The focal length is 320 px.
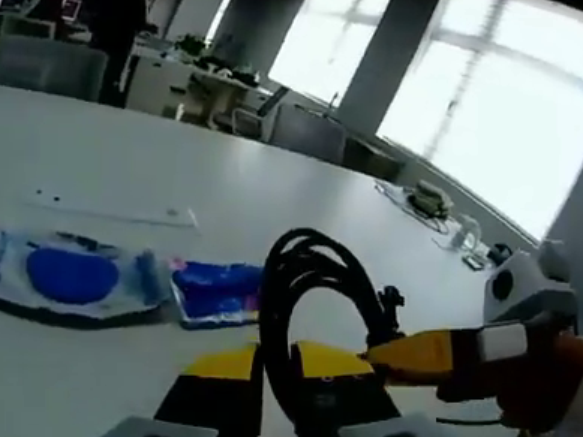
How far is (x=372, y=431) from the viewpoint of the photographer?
0.059 m

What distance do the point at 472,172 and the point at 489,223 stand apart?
0.420 meters

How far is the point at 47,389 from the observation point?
6.83 inches

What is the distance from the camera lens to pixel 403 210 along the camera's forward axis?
4.123 feet

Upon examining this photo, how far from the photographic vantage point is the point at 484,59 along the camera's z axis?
198.5 cm

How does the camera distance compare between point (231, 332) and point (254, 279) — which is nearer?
point (231, 332)

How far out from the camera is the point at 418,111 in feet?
8.178

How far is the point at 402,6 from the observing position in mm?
2556

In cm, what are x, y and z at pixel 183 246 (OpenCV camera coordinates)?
(-15.6, 4.1, 44.1)

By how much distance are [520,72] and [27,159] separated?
2.770 metres

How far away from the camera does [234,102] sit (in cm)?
342.6

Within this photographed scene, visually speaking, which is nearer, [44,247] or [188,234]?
[44,247]

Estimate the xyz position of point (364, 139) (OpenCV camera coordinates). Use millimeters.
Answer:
(699, -738, 2883)

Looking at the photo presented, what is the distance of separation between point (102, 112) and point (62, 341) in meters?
0.741

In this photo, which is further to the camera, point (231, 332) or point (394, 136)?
point (394, 136)

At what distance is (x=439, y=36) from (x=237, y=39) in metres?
4.031

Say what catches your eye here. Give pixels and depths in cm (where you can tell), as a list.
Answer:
- blue disc (66,276): 27.0 cm
- blue pack (216,288): 36.6 cm
- coiled black cable (313,283)

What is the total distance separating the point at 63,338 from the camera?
0.224 m
